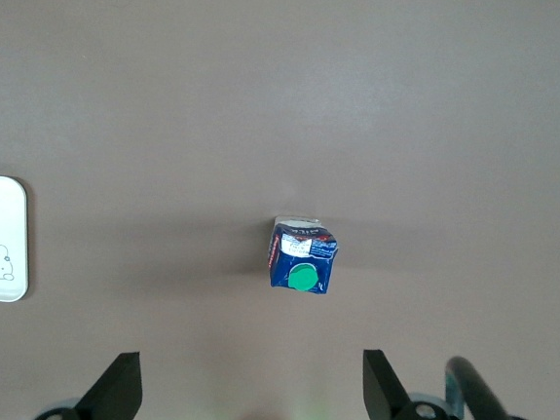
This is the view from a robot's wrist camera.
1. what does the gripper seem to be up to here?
probably reaching to pick up the small blue carton
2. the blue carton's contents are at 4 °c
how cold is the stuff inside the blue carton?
4 °c
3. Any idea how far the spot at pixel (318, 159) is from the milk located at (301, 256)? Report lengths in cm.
23.0 cm.
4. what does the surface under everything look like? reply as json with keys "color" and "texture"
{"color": "grey", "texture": "smooth and plain"}
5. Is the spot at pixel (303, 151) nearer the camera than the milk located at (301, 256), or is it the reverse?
The milk located at (301, 256).
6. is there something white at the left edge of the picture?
yes, there is
